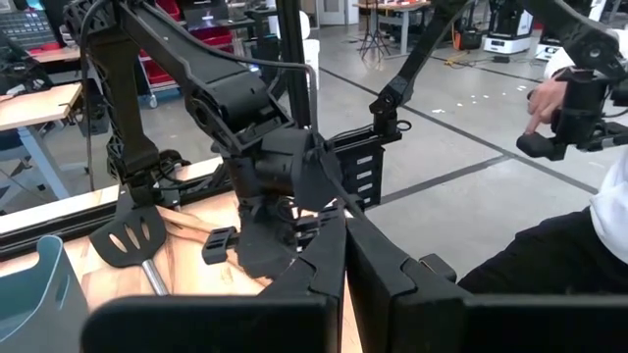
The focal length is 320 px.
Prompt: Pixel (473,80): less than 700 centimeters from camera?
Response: yep

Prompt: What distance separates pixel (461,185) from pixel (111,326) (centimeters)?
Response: Straight line: 226 centimeters.

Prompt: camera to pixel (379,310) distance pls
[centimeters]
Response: Roughly 7 centimeters from the viewpoint.

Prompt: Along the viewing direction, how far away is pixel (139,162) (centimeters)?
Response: Maybe 58 centimeters.

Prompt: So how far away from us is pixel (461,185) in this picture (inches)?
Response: 82 inches.

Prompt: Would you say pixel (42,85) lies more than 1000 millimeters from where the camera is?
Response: yep

